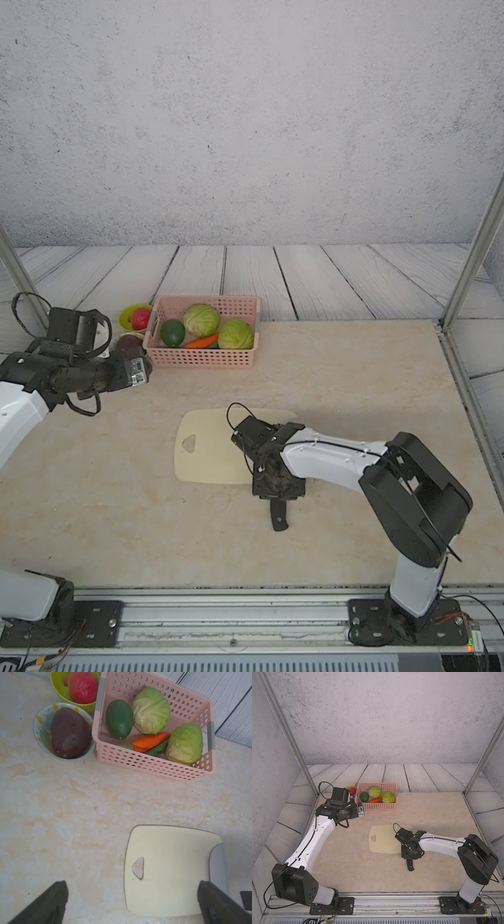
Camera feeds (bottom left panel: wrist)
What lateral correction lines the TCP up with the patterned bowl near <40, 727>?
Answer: Left: 17.0 cm.
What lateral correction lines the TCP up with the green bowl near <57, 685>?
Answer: Left: 15.5 cm.
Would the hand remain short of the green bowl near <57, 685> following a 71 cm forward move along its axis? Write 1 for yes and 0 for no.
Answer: 0
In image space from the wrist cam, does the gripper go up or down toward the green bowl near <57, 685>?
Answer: Up.
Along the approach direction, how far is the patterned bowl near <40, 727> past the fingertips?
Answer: Approximately 24.8 cm.
